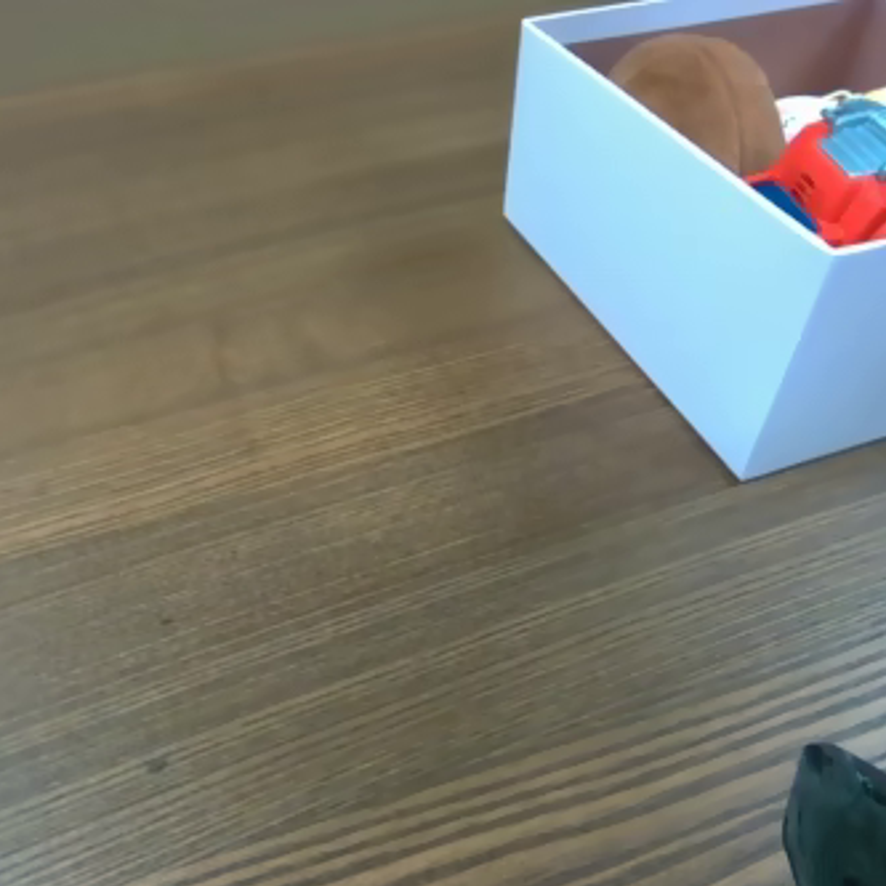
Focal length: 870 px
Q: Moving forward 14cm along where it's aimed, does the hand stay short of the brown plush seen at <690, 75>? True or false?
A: True
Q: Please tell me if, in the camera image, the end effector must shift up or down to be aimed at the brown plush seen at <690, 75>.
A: Up
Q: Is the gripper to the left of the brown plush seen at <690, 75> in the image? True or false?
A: True
